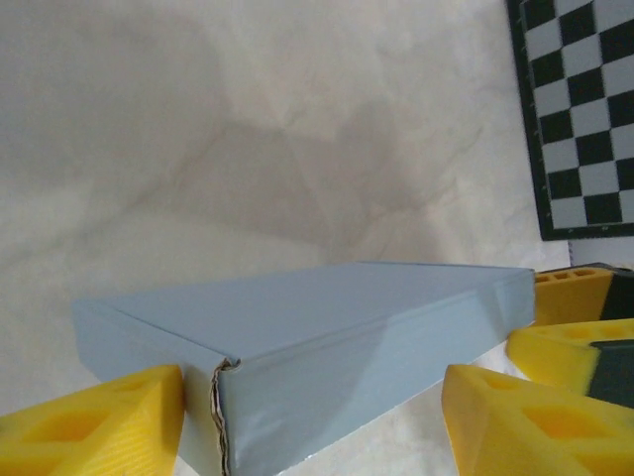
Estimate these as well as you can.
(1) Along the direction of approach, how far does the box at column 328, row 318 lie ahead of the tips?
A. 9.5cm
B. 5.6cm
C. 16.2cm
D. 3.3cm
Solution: D
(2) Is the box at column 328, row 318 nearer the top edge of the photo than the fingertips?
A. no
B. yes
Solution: B
